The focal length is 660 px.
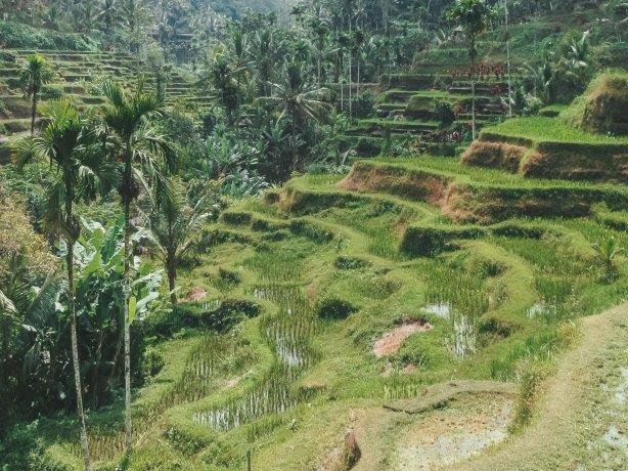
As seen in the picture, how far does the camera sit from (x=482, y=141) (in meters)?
32.4

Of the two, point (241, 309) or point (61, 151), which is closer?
point (61, 151)

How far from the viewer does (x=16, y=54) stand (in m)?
60.5

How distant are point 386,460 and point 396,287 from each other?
12.3 meters

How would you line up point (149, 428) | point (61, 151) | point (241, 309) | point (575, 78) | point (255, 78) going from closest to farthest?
point (61, 151)
point (149, 428)
point (241, 309)
point (575, 78)
point (255, 78)

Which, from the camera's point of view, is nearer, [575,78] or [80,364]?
[80,364]

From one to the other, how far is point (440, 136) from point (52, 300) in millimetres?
34268

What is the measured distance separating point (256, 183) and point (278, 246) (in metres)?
16.6

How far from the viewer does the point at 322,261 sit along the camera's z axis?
28.8 m

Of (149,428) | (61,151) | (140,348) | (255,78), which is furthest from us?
(255,78)

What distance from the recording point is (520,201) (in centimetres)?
2621

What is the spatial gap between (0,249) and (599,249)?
1832 cm

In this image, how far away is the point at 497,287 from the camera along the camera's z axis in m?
21.0

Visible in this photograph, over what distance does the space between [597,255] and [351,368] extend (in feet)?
29.0

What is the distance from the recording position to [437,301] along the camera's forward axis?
21.2 metres

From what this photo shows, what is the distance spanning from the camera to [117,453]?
1570cm

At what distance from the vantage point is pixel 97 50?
71993 mm

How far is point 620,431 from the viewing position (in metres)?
9.82

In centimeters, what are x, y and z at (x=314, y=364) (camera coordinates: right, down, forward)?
(-1, 366, 2009)

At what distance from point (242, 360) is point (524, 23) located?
187 feet

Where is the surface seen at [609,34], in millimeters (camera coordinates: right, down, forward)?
(26452, -18120, 58268)

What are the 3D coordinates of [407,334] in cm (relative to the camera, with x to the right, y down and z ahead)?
(261, 268, 1924)
